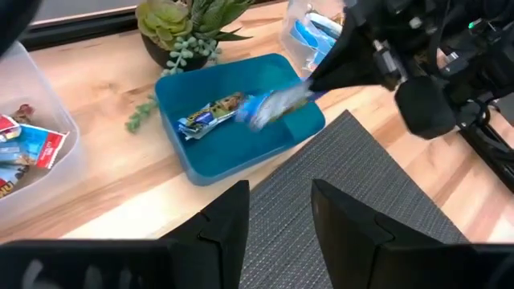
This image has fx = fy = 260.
Counting only the direction the gripper points, the blue square dish at (233,148) is ahead of the jaw tips by 236 mm.
Compared with the fingertips, the blue square dish at (233,148) sits off to the side by 46 mm left.
